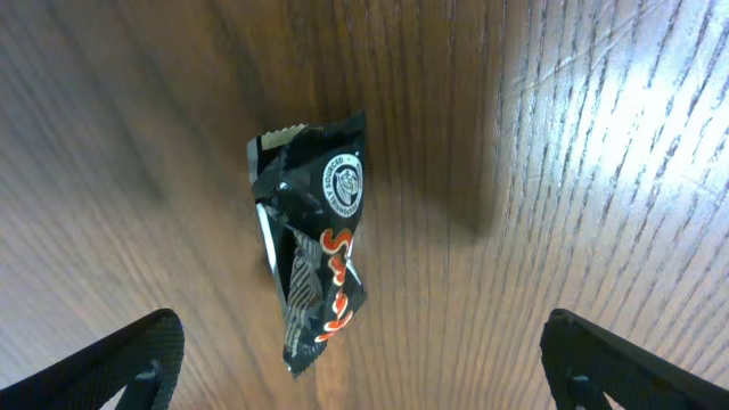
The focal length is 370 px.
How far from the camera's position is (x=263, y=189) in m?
0.083

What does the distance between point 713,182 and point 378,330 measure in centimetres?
11.5

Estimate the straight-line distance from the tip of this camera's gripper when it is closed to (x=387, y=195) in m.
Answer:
0.041

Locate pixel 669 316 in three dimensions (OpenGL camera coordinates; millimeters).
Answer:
(103, -38, -123)

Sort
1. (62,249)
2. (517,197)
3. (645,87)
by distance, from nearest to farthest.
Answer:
(645,87)
(517,197)
(62,249)

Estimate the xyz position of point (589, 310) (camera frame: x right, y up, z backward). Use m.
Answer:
(0.078, -0.037, -0.126)

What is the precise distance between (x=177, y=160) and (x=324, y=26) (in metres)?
0.063

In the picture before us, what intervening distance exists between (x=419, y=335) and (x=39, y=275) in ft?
0.551

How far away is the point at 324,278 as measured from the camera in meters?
0.095

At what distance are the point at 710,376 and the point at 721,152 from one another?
10.0 cm

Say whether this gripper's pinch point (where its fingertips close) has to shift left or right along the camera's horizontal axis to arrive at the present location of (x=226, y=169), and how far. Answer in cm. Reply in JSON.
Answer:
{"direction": "left", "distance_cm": 4.1}

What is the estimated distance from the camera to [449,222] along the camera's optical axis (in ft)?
0.371

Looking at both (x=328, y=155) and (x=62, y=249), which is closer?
(x=328, y=155)

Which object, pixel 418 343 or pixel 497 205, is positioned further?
pixel 418 343

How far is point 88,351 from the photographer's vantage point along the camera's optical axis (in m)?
0.071

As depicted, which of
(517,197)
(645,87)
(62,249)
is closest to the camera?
(645,87)

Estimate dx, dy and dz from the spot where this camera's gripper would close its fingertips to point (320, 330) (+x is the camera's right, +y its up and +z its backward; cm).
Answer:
(-1.1, -0.2, -1.2)

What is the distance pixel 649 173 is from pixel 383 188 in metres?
0.070

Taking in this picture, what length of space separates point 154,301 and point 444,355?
0.127 metres

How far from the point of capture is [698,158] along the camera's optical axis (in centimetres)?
9.1

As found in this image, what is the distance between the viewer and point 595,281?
0.118m

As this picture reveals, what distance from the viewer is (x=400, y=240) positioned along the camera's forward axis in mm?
120

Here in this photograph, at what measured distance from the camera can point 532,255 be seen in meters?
0.116

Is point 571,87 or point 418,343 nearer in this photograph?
point 571,87

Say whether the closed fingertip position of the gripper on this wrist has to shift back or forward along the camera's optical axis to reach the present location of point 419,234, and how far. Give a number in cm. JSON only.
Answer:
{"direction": "forward", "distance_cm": 2.2}

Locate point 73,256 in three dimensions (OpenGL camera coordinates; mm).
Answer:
(-118, -22, -151)

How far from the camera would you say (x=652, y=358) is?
6.4 centimetres
